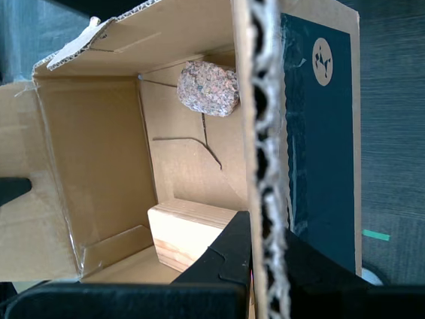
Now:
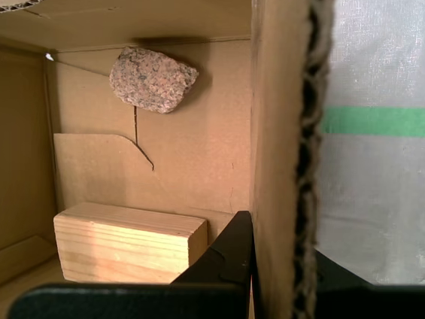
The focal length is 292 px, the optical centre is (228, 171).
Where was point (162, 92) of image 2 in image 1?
[218, 99]
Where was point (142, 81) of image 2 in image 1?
[200, 91]
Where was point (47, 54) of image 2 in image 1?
[139, 75]
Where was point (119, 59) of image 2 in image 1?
[182, 73]
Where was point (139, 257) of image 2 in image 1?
hidden
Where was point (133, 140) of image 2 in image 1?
[204, 143]
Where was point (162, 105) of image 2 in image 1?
[221, 110]
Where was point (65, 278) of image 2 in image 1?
[160, 261]
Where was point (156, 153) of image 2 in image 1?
[223, 154]
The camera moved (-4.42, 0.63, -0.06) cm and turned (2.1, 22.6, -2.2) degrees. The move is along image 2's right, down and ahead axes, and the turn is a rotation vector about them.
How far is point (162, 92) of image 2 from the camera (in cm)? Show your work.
Same point in image 1: (218, 99)
Lens distortion: small
With the camera's turn undone = (218, 99) rotated by (-2.1, -22.6, 2.2) degrees = (98, 101)
Parallax in x = 98 - 162 = -64 px
Pixels from centre = 98 - 228 = -130 px
Depth = (focal length * move right - pixels from centre * move ahead) / parallax = (292 * (-4.42) - (-130) * (-0.06)) / (-64) = (-1290.64 - 7.8) / (-64) = -1298.44 / (-64) = 20.3 cm
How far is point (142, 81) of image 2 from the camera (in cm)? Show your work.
Same point in image 1: (200, 91)
Lens distortion: small
With the camera's turn undone = (200, 91) rotated by (-2.1, -22.6, 2.2) degrees = (77, 90)
Parallax in x = 77 - 142 = -65 px
Pixels from centre = 77 - 228 = -151 px
Depth = (focal length * move right - pixels from centre * move ahead) / parallax = (292 * (-4.42) - (-151) * (-0.06)) / (-65) = (-1290.64 - 9.06) / (-65) = -1299.7 / (-65) = 20.0 cm
